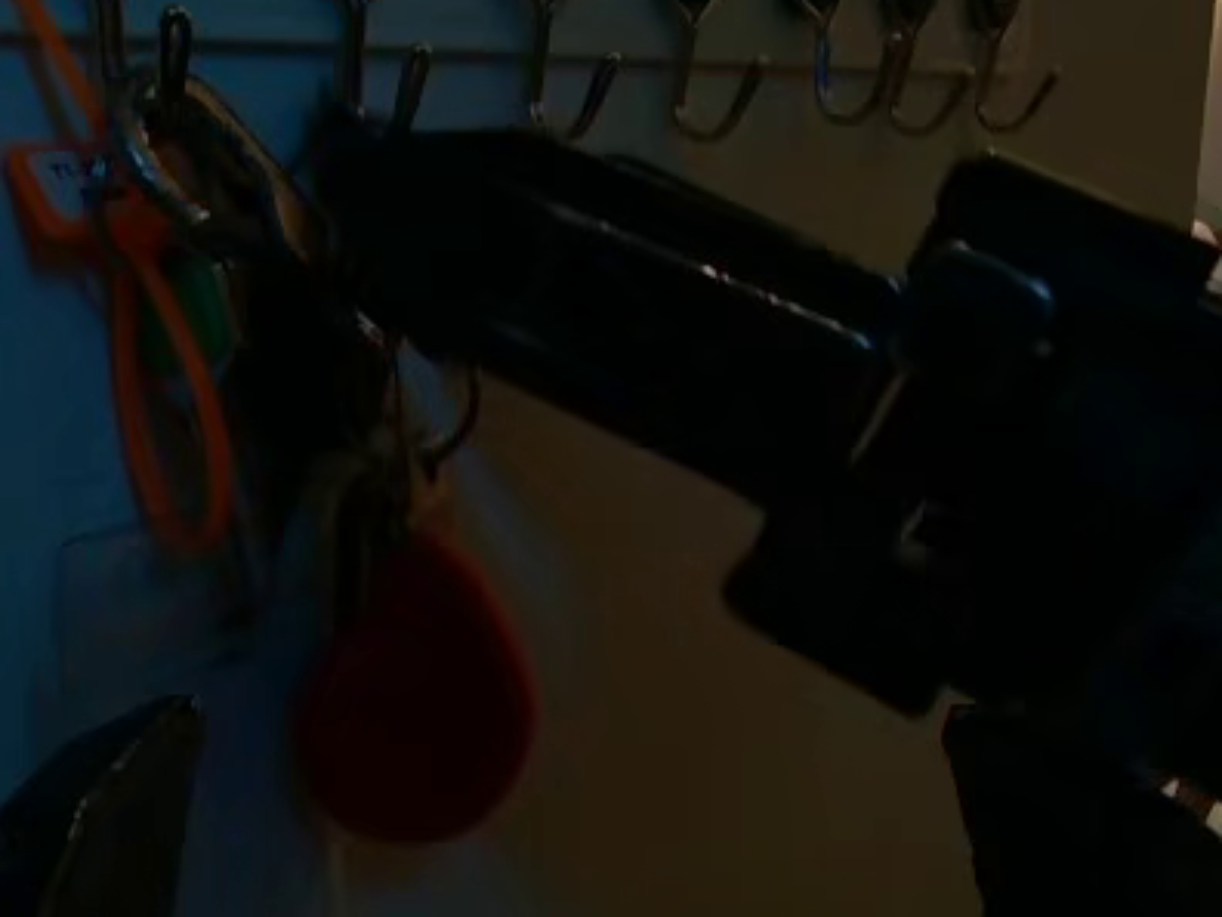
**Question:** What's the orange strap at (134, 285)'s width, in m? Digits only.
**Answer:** 0.012

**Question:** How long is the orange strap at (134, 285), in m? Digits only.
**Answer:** 0.046

